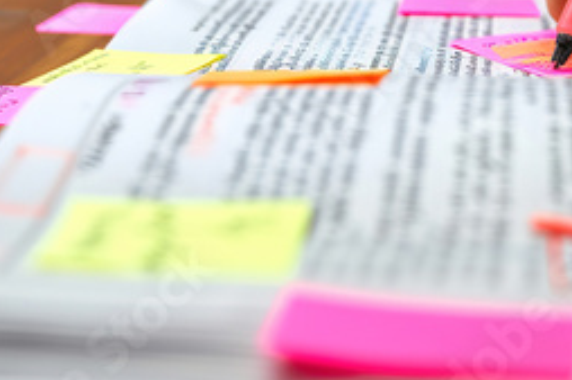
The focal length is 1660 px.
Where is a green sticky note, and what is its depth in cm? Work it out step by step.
Position in the image: (176, 237)
Opposite edges: (41, 243), (305, 234)
Size in pixels = √((305 - 41)² + (243 - 234)²) = 264 px
Physical size ≈ 6.6 cm
Depth = focal length · physical size / size in pixels = 1660 · 6.6 / 264 = 41.5 cm
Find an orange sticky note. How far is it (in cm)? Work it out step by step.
Position in the image: (291, 77)
Opposite edges: (194, 82), (390, 70)
Size in pixels = √((390 - 194)² + (82 - 70)²) = 196 px
Physical size ≈ 6.0 cm
Depth = focal length · physical size / size in pixels = 1660 · 6.0 / 196 = 50.8 cm
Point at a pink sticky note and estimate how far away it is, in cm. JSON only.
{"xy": [429, 338], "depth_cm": 38.8}
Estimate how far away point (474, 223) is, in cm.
41.6
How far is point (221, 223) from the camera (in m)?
0.419
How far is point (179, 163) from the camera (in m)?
0.439
